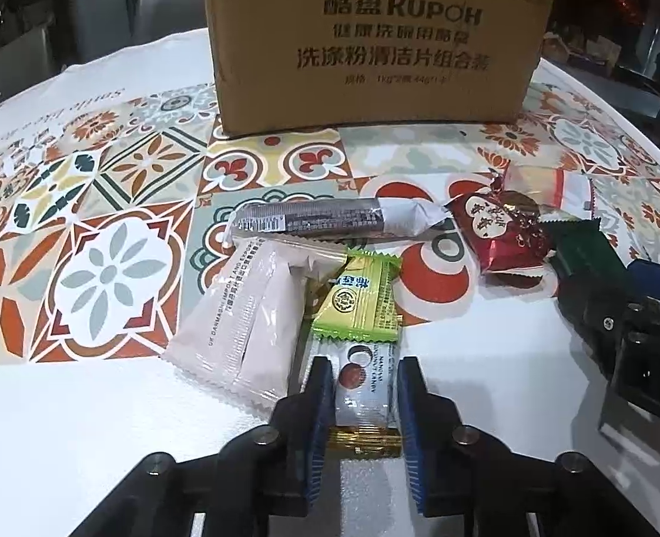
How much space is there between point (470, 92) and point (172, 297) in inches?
9.32

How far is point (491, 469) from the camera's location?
0.062 m

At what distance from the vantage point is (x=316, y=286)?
137mm

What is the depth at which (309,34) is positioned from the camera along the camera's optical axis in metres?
0.183

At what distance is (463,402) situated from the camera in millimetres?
122

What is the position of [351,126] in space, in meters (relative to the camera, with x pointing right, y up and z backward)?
(0.014, 0.101, -0.243)

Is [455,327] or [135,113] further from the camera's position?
[135,113]

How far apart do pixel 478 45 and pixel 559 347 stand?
0.654 feet

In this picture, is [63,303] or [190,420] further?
[63,303]

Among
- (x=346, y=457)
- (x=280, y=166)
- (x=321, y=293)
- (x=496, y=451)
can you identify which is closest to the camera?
(x=496, y=451)

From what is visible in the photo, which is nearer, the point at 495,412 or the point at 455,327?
the point at 495,412

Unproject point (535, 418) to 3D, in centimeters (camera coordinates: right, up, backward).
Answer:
(7.8, -5.8, -11.5)

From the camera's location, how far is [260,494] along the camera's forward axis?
64 mm

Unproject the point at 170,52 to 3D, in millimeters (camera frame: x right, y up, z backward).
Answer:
(-240, 312, -421)

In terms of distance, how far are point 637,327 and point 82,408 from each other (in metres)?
0.212

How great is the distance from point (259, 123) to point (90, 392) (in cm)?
18.9

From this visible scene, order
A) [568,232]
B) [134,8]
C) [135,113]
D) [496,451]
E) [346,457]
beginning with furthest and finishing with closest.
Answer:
1. [134,8]
2. [135,113]
3. [568,232]
4. [346,457]
5. [496,451]

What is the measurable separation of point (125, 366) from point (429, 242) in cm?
15.1

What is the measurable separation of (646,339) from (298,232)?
0.139 m

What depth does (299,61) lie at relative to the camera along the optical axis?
0.643ft

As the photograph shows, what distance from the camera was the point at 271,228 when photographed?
0.512 feet

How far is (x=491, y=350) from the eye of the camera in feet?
0.442

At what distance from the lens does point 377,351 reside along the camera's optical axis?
12.5cm
